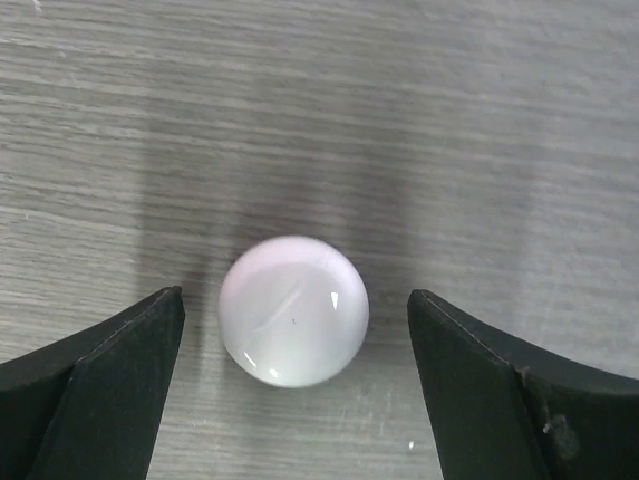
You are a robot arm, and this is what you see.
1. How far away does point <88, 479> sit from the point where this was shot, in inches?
3.3
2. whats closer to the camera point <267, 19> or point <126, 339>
point <126, 339>
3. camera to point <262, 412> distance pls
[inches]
6.3
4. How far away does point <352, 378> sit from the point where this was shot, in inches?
6.3
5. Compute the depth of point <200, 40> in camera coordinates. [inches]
5.6
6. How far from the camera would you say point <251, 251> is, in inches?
5.5
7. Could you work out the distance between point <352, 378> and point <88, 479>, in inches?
3.8
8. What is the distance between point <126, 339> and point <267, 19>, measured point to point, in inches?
4.3
